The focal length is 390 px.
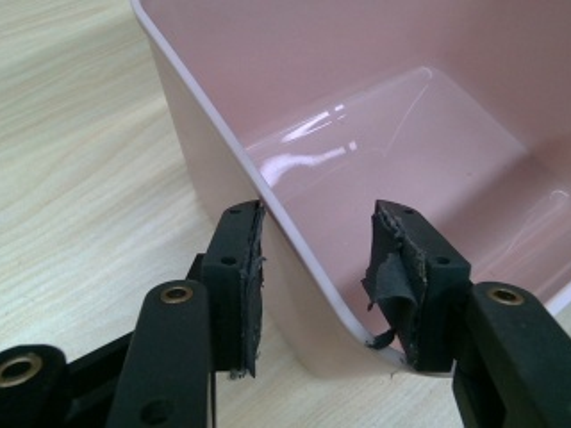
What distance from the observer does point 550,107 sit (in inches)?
9.44

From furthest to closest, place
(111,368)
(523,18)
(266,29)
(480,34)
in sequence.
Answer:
(480,34), (523,18), (266,29), (111,368)

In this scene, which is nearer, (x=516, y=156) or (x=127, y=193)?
(x=127, y=193)

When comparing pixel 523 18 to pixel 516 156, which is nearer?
pixel 523 18

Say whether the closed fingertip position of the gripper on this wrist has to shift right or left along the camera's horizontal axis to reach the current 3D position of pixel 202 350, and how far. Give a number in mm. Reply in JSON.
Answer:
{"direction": "left", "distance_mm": 22}

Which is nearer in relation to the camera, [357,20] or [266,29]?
[266,29]

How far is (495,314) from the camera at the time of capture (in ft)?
0.211

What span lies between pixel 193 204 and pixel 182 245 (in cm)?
2.7

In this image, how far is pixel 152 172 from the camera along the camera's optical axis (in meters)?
0.240

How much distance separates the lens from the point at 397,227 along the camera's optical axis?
9.2 centimetres

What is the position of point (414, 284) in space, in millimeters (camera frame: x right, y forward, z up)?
(27, 80, -15)

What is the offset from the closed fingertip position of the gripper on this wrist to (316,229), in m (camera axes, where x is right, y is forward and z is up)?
(0.009, 0.113, -0.001)

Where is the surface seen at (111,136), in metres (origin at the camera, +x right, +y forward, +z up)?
(-0.113, 0.250, 0.050)

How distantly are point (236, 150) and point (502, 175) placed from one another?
21.7 centimetres

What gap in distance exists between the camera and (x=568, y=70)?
0.723 feet

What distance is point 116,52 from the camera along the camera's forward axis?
28.3 cm

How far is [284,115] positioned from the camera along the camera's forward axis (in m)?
0.252

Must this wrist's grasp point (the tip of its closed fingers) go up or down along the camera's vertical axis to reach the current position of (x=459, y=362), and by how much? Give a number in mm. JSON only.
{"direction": "down", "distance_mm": 21}

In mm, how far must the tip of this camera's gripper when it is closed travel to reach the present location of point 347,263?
111

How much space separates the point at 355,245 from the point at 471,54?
0.524ft

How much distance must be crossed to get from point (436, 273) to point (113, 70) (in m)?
0.277

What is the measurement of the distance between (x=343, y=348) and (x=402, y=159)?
0.591 feet

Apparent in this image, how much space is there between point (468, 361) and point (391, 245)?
31 mm

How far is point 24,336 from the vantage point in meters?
0.194

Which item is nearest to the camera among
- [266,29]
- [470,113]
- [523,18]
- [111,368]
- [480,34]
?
[111,368]

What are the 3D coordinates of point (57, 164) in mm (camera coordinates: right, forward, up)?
(-141, 238, 30)

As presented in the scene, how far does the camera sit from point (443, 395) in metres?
0.193
